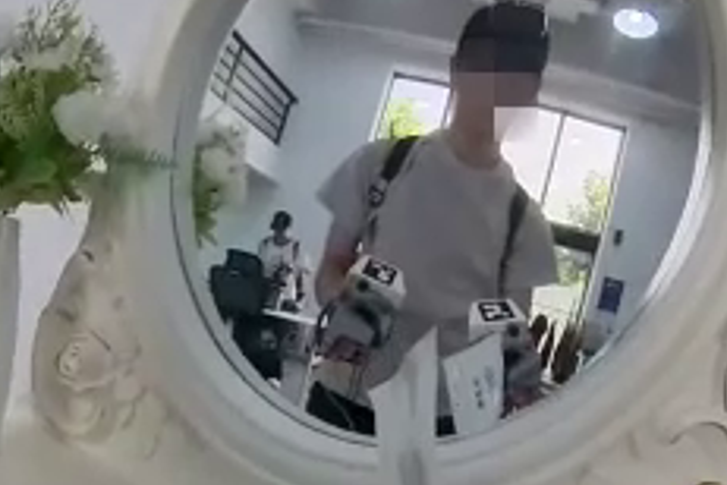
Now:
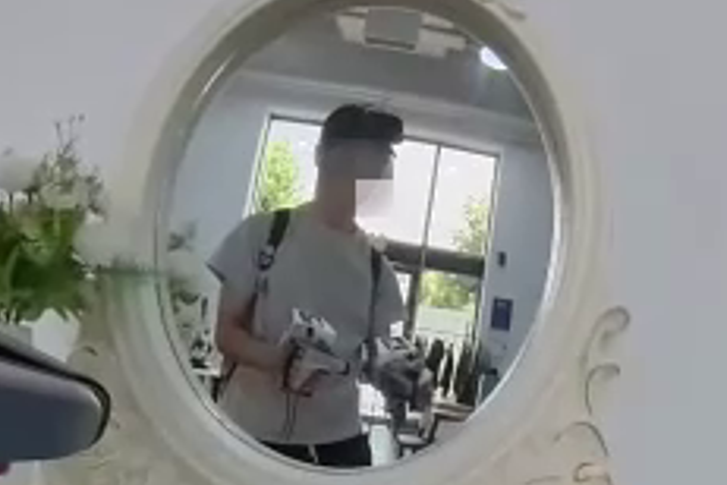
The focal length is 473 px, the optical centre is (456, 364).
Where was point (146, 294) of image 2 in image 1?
[153, 191]
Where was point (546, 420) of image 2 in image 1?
[659, 413]
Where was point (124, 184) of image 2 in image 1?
[143, 57]
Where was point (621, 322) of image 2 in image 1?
out of view
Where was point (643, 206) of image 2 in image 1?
out of view
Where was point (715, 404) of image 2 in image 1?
out of view
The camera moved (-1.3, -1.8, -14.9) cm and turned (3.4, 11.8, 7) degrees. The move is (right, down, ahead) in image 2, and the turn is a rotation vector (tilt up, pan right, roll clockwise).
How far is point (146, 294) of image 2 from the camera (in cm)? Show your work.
Match in image 1: (153, 191)
Lens distortion: too large to triangulate
Estimated depth ≈ 45.3 cm
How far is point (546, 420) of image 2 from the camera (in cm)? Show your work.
Match in image 1: (659, 413)
Lens distortion: too large to triangulate
Estimated depth ≈ 49.4 cm
